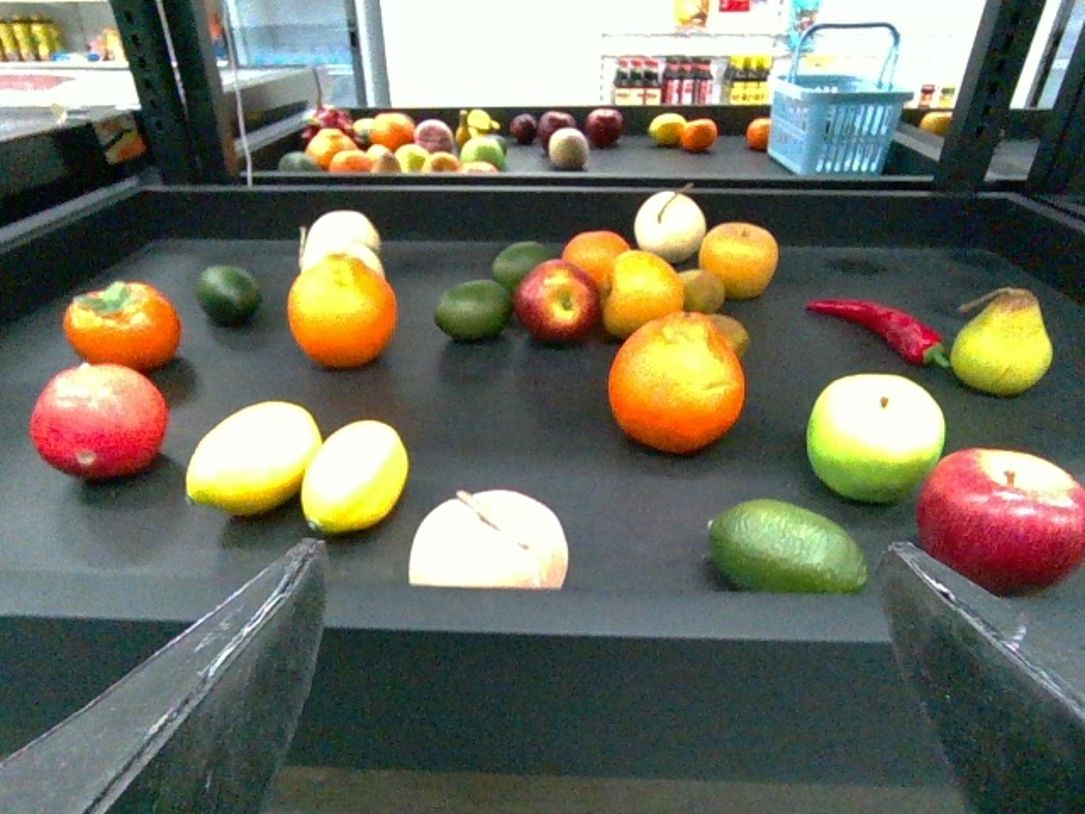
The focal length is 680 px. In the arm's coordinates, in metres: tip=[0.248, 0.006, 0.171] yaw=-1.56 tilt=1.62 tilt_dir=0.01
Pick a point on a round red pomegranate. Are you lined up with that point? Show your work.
Round red pomegranate: pixel (100, 419)
Where the gripper would land, going straight down: below the image
Error right in the image ≈ -0.299 m
Error up in the image ≈ 0.302 m
Image right, in the arm's axes = (cos(yaw), sin(yaw)) = (cos(-1.56), sin(-1.56)) = (0.011, -1.000)
Image up, in the arm's axes = (-sin(yaw), cos(yaw)) = (1.000, 0.011)
Move = error right × image right + error up × image up = -0.299 × (0.011, -1.000) + 0.302 × (1.000, 0.011) = (0.299, 0.302) m
Goal = tip + move = (0.248, 0.006) + (0.299, 0.302) = (0.547, 0.308) m
Distance to move = √(0.299² + 0.302²) = 0.425 m
Lined up (within 0.02 m)? 0.425 ≥ 0.02, so no
